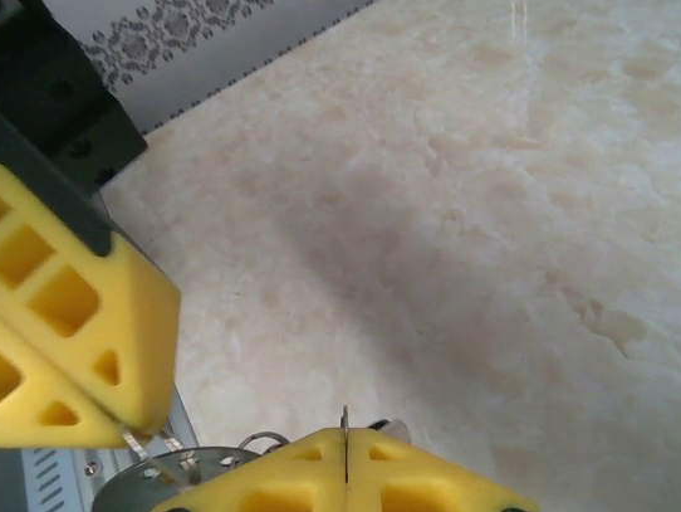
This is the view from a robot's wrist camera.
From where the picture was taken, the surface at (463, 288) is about 14.5 inches away.
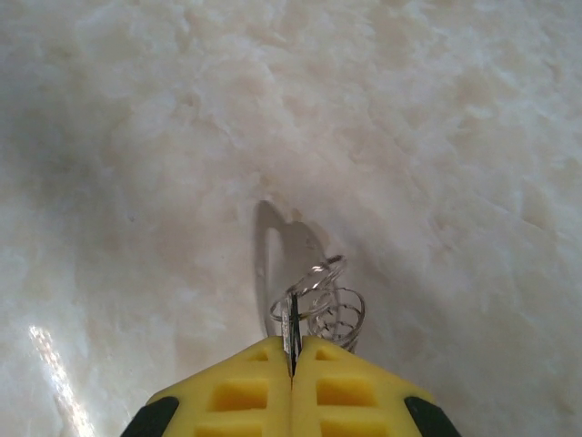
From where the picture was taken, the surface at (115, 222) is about 10.1 inches away.
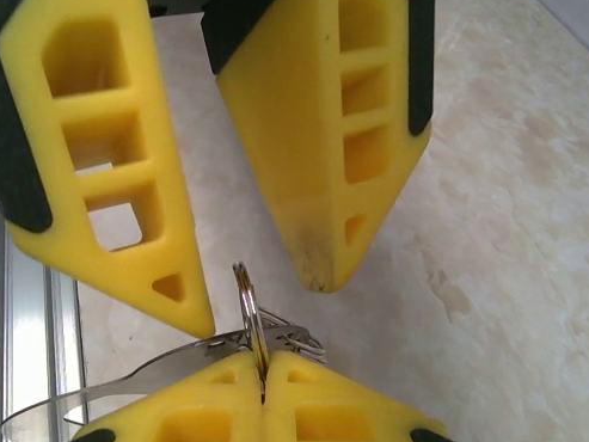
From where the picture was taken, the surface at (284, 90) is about 3.7 inches away.
